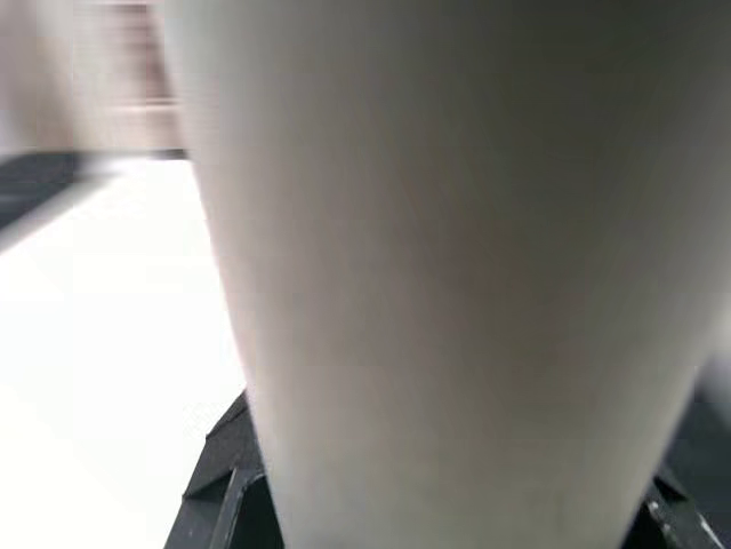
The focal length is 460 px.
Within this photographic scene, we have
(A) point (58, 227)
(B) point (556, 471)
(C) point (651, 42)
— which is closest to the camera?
(C) point (651, 42)

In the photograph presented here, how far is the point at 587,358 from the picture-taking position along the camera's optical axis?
52 mm

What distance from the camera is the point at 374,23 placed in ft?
0.129

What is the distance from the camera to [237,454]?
6.7cm

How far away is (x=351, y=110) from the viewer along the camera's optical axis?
0.139ft

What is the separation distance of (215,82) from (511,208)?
31mm

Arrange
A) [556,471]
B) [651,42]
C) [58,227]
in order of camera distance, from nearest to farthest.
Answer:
[651,42], [556,471], [58,227]

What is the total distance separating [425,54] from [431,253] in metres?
0.018

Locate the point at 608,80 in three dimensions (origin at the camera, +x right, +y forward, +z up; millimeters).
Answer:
(21, 39, 16)

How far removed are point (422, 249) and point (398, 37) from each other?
2.0cm

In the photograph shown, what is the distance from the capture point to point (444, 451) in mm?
58

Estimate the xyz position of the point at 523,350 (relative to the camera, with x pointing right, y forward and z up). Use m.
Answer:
(0.017, 0.051, -0.009)

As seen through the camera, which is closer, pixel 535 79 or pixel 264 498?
pixel 535 79

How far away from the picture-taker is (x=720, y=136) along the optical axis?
4.3 cm

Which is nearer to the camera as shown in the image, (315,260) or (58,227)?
(315,260)

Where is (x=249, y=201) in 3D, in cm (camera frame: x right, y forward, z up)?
(-1.3, 5.1, 0.7)

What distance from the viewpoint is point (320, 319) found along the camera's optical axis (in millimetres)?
54

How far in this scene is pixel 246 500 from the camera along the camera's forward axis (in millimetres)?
62

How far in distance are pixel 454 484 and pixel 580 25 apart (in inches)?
2.13

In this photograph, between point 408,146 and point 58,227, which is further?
point 58,227

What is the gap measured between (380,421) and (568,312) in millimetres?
26

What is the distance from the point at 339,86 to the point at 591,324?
0.118 ft

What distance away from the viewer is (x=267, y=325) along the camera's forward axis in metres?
0.058
